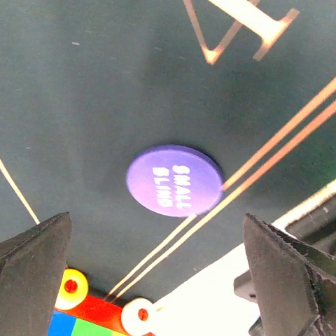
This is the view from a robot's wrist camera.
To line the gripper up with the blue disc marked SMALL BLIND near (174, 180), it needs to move 0.009 m right.
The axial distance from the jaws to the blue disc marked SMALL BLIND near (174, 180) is 0.014 m.
